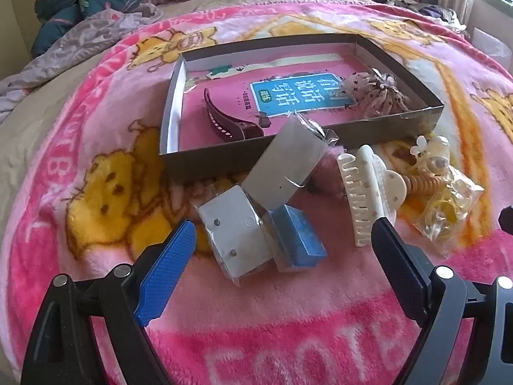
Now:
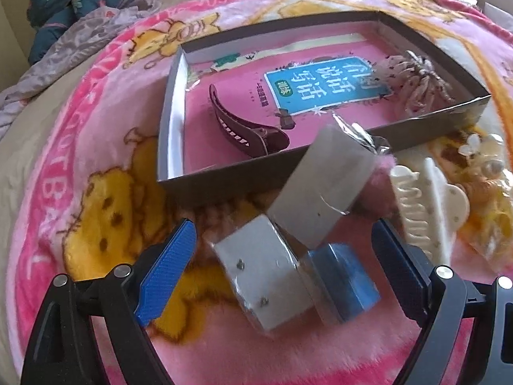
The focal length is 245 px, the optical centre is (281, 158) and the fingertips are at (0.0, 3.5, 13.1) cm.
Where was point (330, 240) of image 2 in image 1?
[286, 204]
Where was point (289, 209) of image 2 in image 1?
[257, 181]
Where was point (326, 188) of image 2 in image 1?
[286, 167]
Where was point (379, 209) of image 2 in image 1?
[330, 188]
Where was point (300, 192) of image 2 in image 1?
[267, 169]
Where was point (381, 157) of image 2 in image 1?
[331, 145]
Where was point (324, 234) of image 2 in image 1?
[283, 202]
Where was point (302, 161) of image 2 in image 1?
[269, 146]
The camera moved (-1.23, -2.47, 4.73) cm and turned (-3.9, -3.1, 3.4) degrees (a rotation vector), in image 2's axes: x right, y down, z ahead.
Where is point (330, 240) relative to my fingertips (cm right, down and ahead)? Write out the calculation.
Same point in image 1: (286, 204)
Lens distortion: too large to triangulate
Estimated depth ≈ 15.1 cm
Right of the camera ≈ 3.1 cm
Down from the camera ≈ 5.3 cm
Offset = (right, down, depth) − fingertips = (3.1, 5.3, 15.1) − (0.0, 3.5, 13.1) = (3.1, 1.8, 2.0) cm
Would the fingertips close on that exact spot? no
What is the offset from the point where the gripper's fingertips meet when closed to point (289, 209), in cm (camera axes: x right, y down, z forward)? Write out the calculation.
Same point in image 1: (257, 181)
Lens distortion: small
With the camera's turn undone = (257, 181) rotated by (3.9, 3.1, -3.4) degrees = (271, 165)
Parallax in y = 165 − 209 = -44 px
Pixels from centre = 165 − 158 = 7 px
Depth = (focal length × move down − pixels from centre × move ahead) / parallax = (245 × (-2.47) − 7 × 4.73) / (-44) = (-605.15 − 33.11) / (-44) = -638.26 / (-44) = 14.5 cm
Right of the camera = (x − centre x) × depth / focal length = (289 − 281) × 14.5 / 245 = 0.5 cm
Down from the camera = (y − centre y) × depth / focal length = (209 − 158) × 14.5 / 245 = 3.0 cm
Offset = (right, down, depth) − fingertips = (0.5, 3.0, 14.5) − (0.0, 3.5, 13.1) = (0.5, -0.5, 1.4) cm
Would the fingertips close on that exact spot? maybe
